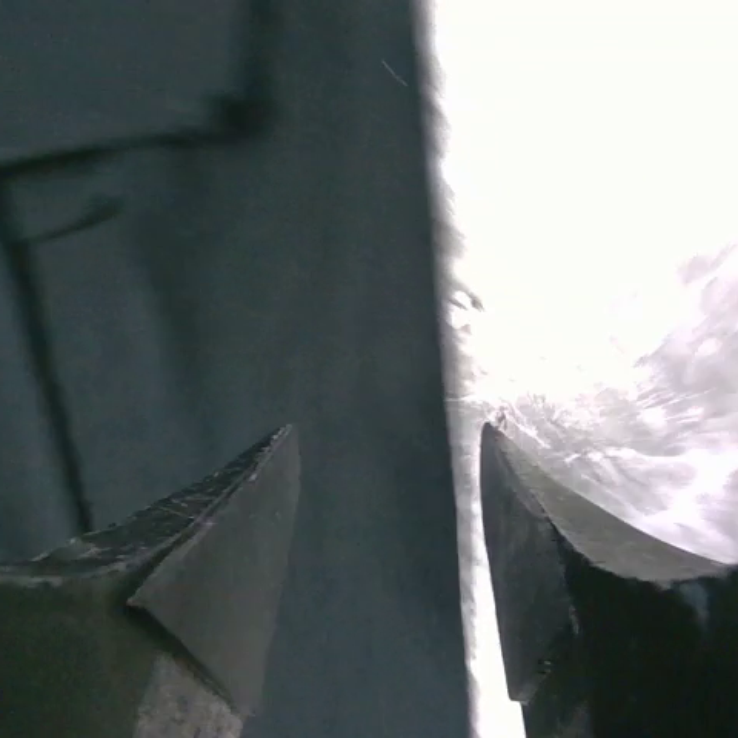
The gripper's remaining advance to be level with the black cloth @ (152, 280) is 7.9 cm.
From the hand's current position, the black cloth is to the left.
